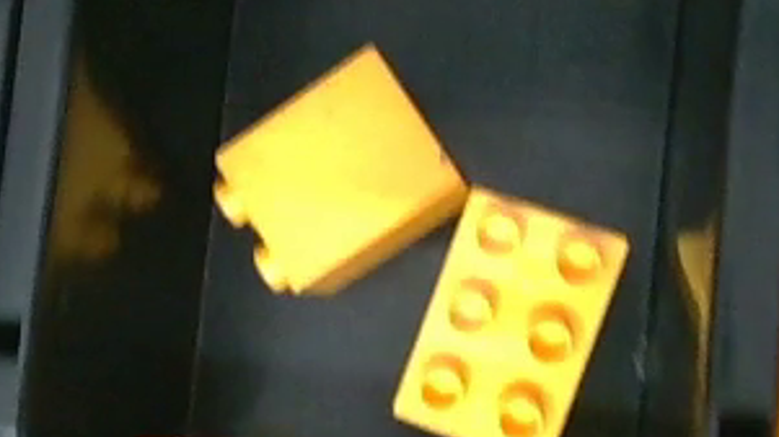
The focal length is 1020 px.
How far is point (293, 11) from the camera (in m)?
0.233
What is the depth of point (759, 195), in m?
0.137
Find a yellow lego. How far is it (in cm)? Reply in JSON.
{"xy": [342, 174], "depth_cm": 19.6}
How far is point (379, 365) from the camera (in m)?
0.225
